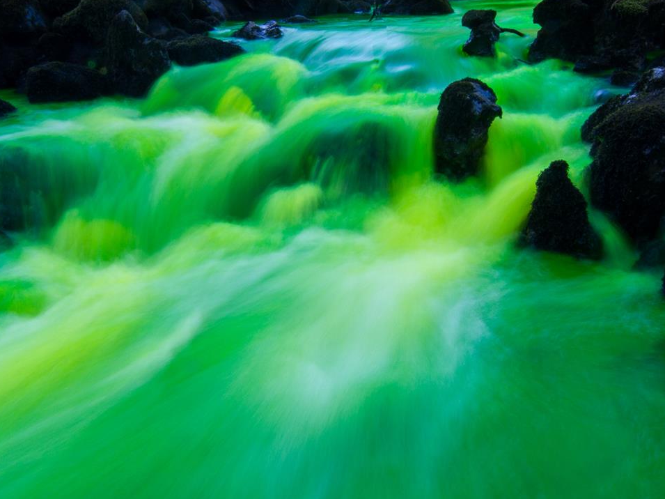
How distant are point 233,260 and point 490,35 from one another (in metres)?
5.32

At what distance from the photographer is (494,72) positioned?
25.4ft

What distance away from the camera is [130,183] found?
6.07 metres

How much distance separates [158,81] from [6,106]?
1.96 metres

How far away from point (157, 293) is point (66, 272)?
94cm

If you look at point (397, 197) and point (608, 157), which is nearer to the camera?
point (608, 157)

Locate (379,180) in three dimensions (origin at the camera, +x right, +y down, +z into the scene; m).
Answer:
(0.44, -0.66, 5.59)

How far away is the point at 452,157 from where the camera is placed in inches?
212

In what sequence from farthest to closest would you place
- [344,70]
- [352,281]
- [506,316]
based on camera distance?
1. [344,70]
2. [352,281]
3. [506,316]

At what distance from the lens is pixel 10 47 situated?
9.19 metres

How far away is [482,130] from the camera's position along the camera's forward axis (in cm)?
534

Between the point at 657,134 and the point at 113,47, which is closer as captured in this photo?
the point at 657,134

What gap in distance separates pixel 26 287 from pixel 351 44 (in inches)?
251

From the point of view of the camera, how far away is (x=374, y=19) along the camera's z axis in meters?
11.9

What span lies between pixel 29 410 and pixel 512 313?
2763 mm

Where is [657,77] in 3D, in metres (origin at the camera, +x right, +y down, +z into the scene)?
(2.99, -1.59, 5.38)

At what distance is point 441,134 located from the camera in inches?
213

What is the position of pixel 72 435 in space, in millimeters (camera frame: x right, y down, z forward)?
(-1278, 906, 3049)

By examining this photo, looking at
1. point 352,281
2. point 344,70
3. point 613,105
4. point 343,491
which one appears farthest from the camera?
point 344,70

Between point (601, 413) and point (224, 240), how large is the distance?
3378 millimetres

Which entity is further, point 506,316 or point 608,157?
point 608,157

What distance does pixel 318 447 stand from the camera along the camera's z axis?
9.37 feet

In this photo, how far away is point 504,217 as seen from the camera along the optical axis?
4.75 m
